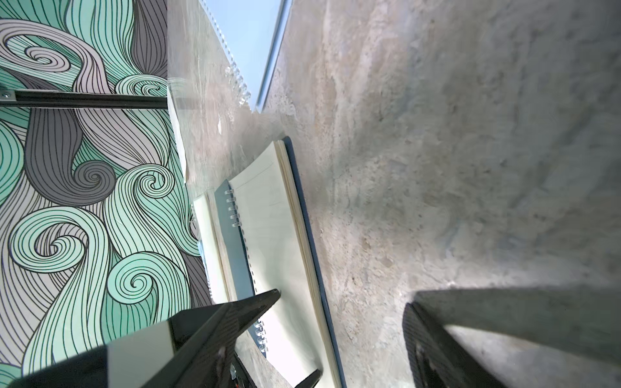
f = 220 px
Input: State the up/down offset of the cream notebook seen at (x=298, y=345) from the gripper's pointing line in the end effector's frame. (in cm)
Output: down: 10.6
Input: Find the depth of the cream notebook seen at (x=298, y=345). (in cm)
Output: 18.7
Input: Does the cream notebook seen at (x=298, y=345) appear on the left or right relative to the tool tip?
Output: left
